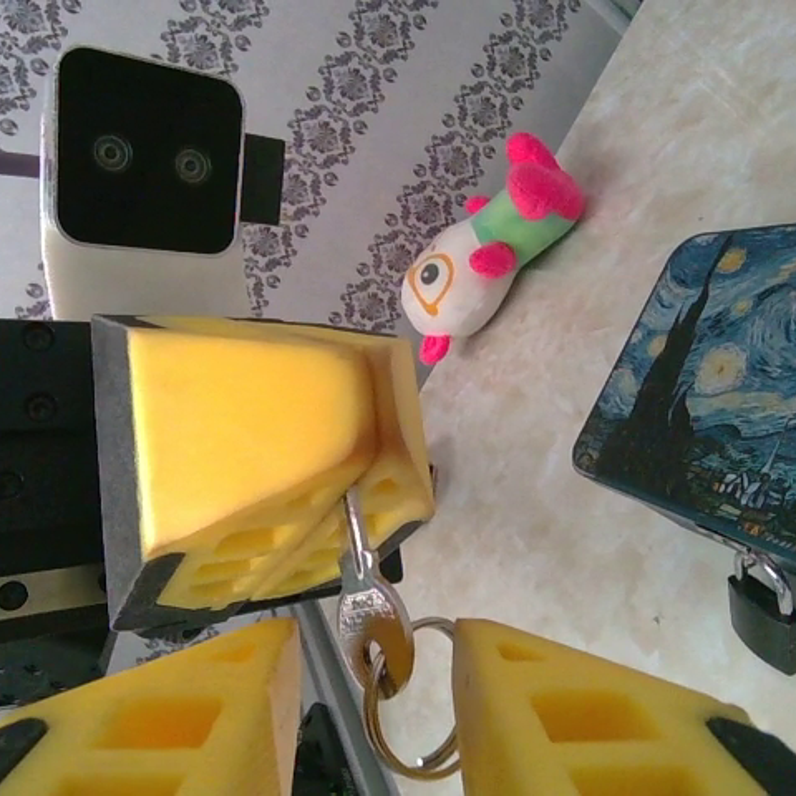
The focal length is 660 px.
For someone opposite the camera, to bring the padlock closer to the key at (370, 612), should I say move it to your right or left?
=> Right.
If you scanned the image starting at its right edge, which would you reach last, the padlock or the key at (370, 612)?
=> The key.
